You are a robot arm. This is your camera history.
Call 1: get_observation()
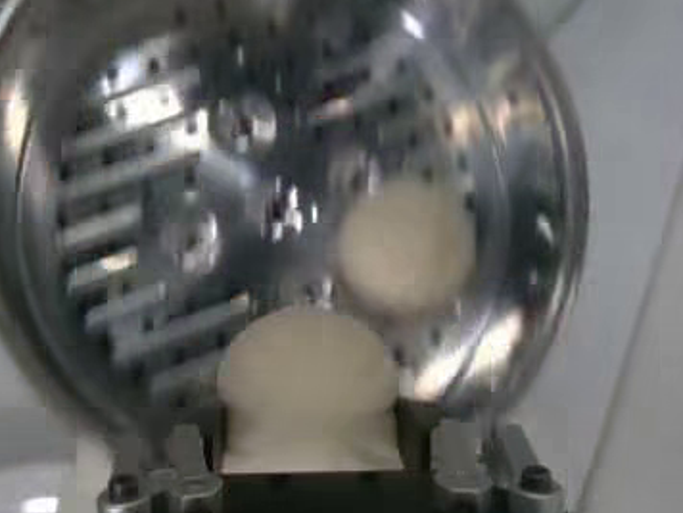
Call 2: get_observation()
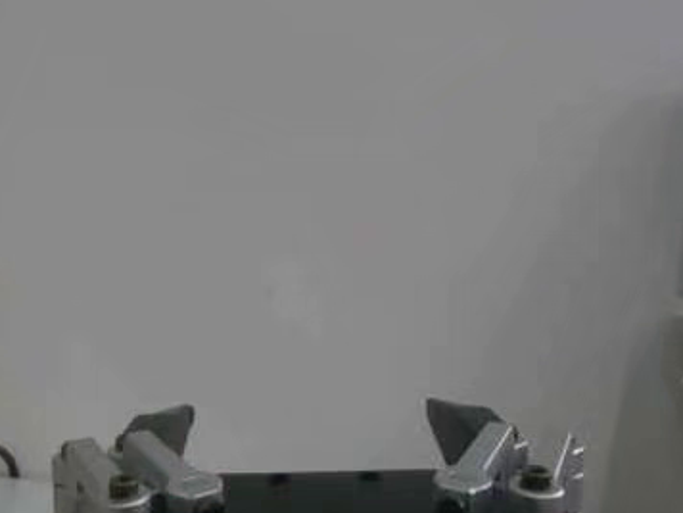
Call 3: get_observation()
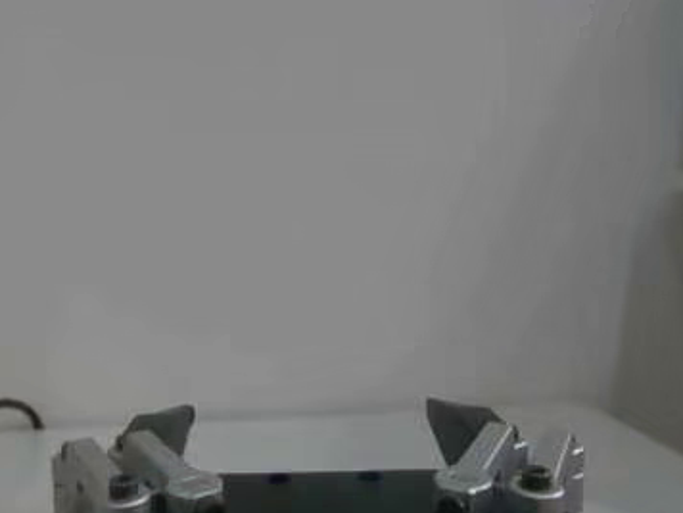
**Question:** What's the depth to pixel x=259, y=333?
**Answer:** 56.9 centimetres

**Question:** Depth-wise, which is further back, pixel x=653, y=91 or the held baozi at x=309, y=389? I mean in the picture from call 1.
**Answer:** pixel x=653, y=91

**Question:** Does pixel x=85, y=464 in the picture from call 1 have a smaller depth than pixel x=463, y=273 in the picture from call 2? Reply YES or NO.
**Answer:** YES

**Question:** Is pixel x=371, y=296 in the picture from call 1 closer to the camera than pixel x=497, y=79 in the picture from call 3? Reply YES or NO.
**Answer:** YES

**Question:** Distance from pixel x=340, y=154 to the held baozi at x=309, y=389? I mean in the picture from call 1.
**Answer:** 18.2 centimetres

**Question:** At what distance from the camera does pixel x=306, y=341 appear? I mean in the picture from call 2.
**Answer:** 58.3 centimetres

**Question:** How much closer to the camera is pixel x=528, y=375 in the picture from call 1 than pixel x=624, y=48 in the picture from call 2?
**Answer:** 35.9 centimetres

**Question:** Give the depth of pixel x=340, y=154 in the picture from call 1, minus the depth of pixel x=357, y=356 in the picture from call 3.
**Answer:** -22.3 centimetres

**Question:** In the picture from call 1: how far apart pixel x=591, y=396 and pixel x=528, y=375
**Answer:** 28.8 centimetres

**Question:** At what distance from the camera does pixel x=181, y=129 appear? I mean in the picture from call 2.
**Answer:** 55.4 centimetres

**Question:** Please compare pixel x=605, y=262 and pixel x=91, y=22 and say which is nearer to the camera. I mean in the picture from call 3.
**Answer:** pixel x=91, y=22

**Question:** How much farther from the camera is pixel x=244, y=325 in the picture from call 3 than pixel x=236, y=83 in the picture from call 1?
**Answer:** 19.5 centimetres

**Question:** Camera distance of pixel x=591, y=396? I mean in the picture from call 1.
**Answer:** 55.8 centimetres

